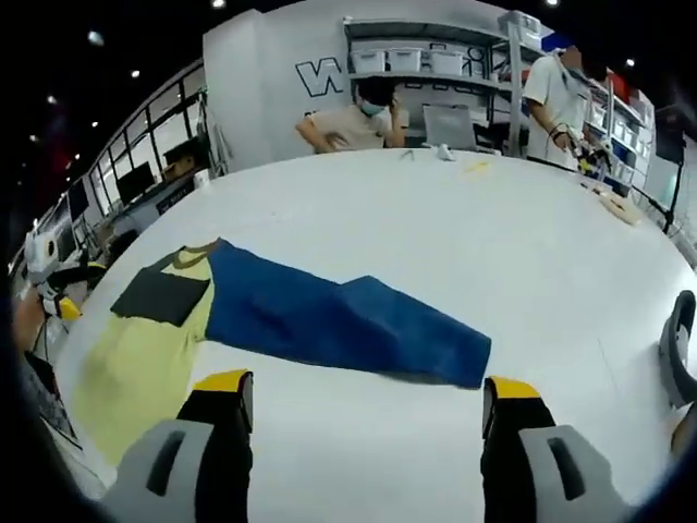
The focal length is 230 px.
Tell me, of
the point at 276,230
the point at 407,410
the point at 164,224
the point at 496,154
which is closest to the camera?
the point at 407,410

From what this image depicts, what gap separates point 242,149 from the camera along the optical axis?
2097 millimetres

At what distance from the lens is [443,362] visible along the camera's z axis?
17.4 centimetres

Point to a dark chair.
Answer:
(681, 349)

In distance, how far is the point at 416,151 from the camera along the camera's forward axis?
2.587 feet

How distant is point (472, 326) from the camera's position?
0.672 feet

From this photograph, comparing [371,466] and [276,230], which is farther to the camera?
[276,230]

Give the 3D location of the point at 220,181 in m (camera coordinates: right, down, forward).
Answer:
(-0.665, -0.434, 0.892)

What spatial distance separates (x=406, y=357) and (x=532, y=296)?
17.5cm

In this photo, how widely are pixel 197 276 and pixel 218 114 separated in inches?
104.07

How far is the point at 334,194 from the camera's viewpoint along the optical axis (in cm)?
49.3

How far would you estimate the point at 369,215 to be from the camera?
0.40 m

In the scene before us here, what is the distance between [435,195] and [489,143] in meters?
1.81

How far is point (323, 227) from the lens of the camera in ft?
1.25

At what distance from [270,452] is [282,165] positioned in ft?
3.21

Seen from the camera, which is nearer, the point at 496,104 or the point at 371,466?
the point at 371,466

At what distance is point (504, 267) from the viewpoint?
261 mm

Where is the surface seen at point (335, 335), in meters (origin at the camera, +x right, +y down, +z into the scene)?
(-0.022, 0.059, 0.209)
